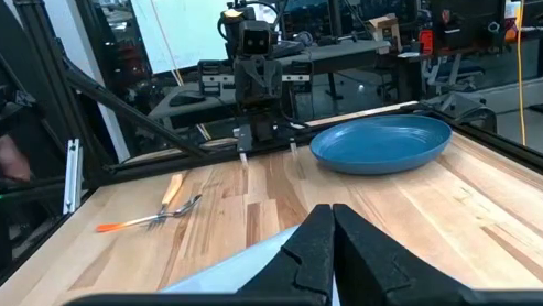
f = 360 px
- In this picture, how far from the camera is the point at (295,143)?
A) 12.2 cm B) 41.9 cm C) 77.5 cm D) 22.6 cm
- C)
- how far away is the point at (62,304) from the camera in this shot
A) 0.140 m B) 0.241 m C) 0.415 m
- C)
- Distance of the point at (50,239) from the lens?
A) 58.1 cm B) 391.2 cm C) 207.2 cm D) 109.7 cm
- A)
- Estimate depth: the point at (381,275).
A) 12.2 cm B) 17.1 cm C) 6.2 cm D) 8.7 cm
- C)
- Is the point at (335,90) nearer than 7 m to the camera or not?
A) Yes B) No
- A)
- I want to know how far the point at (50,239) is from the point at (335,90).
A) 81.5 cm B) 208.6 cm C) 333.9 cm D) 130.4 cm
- C)
